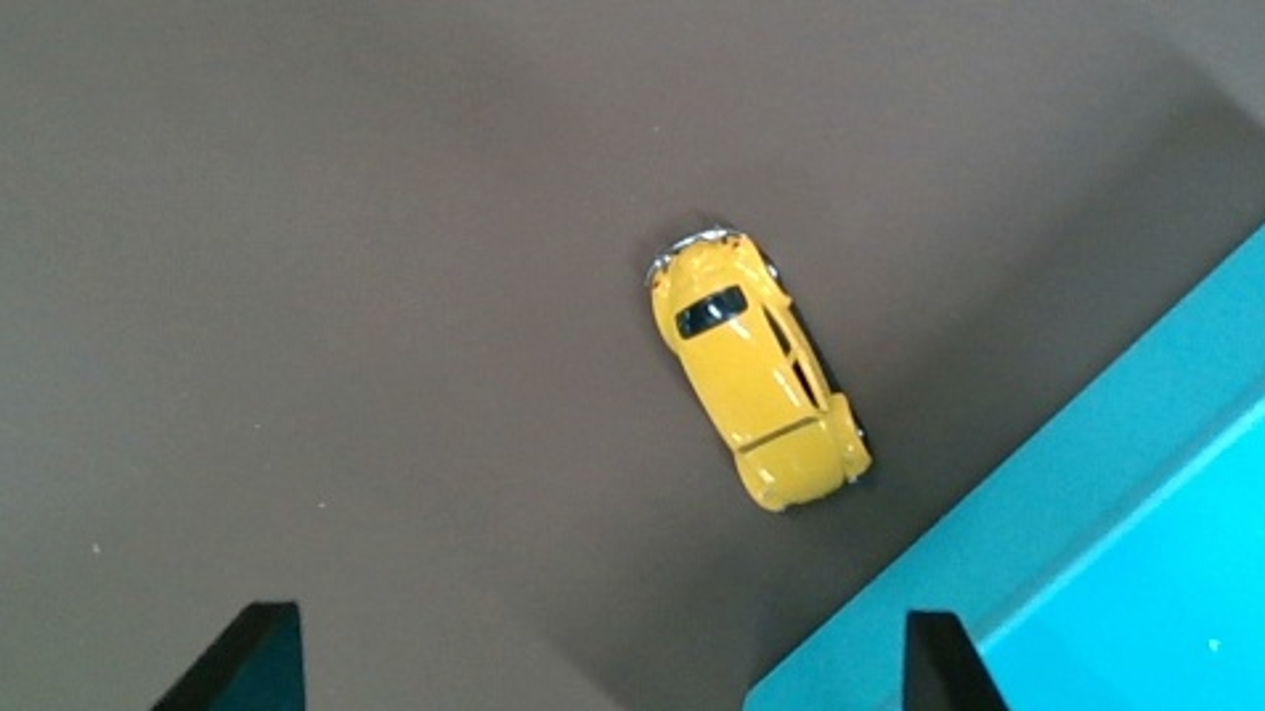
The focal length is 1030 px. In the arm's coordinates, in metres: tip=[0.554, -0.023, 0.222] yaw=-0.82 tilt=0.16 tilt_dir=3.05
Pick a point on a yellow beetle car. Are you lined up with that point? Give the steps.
Yellow beetle car: pixel (754, 375)
Spot straight below the gripper: (712, 304)
Gap right in the picture ≈ 0.015 m
Gap up in the picture ≈ -0.024 m
Picture right, in the arm's axes = (cos(yaw), sin(yaw)) = (cos(-0.82), sin(-0.82)) = (0.682, -0.731)
Picture up, in the arm's axes = (-sin(yaw), cos(yaw)) = (0.731, 0.682)
Move = gap right × picture right + gap up × picture up = 0.015 × (0.682, -0.731) + (-0.024) × (0.731, 0.682) = (-0.007, -0.027) m
Goal = tip + move = (0.554, -0.023) + (-0.007, -0.027) = (0.547, -0.050) m
Distance to move = √((-0.007)² + (-0.027)²) = 0.028 m
Lined up (within 0.02 m)? 0.028 ≥ 0.02, so no
